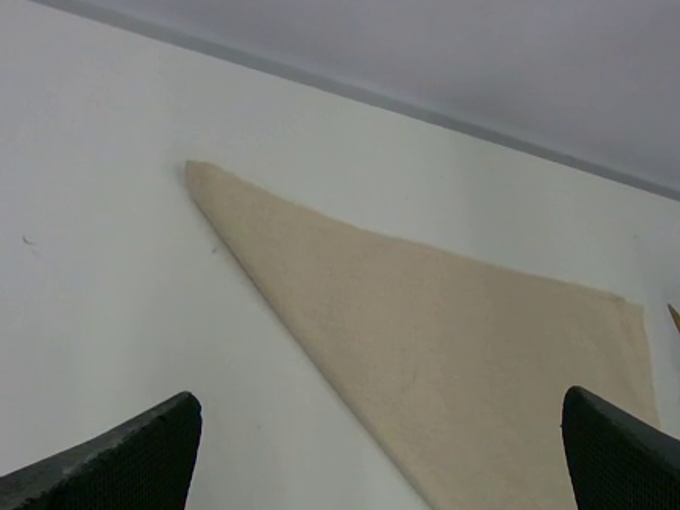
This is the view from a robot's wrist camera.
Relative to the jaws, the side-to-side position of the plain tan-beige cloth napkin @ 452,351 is 6.5 centimetres right.
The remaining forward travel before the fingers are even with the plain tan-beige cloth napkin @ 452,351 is 24.7 centimetres.
